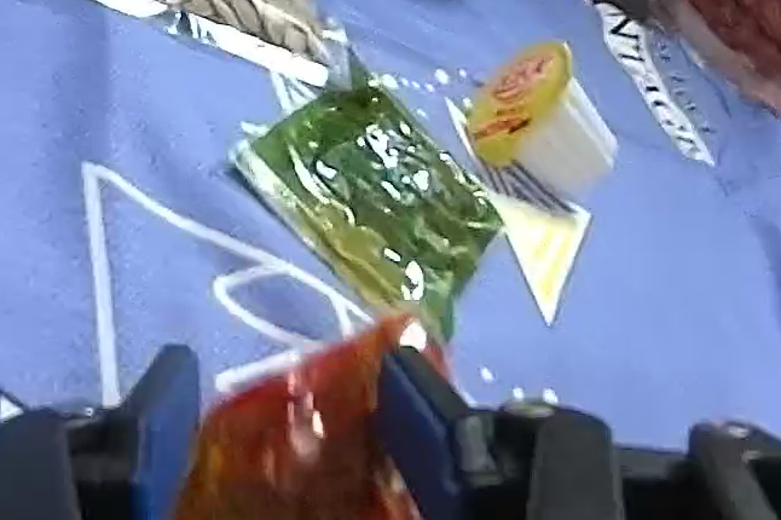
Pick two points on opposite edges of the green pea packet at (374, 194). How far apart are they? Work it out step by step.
True span ≈ 6.7 cm
Endpoints: (291, 113), (465, 284)
Apparent span = √((465 − 291)² + (284 − 113)²) = 244 px
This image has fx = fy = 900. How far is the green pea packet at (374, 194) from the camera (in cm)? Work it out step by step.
Depth = focal length × true span / apparent span = 900 × 6.7 / 244 = 24.7 cm
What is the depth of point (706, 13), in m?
0.582
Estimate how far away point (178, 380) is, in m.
0.122
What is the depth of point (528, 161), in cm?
29.9
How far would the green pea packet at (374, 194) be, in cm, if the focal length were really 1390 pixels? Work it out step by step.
Depth = focal length × true span / apparent span = 1390 × 6.7 / 244 = 38.2 cm
